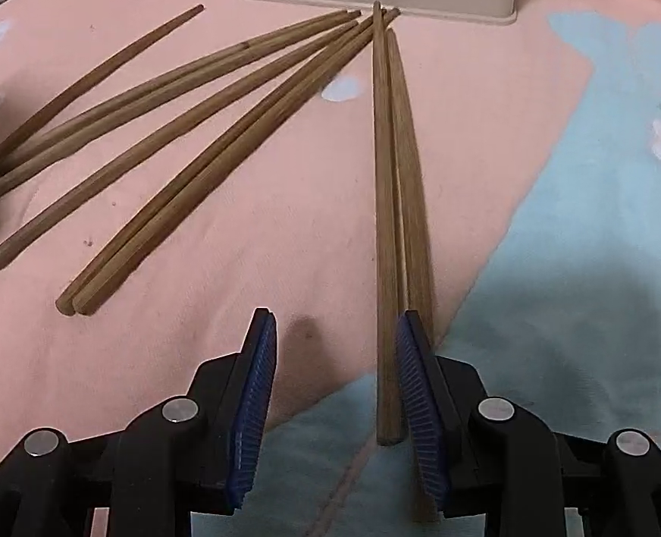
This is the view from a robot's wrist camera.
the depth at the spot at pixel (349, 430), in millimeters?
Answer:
127mm
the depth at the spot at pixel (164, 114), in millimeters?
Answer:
210mm
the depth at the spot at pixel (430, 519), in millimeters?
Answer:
111mm
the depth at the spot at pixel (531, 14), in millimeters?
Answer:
249mm
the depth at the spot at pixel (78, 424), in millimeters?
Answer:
129mm
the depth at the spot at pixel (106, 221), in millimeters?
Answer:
174mm
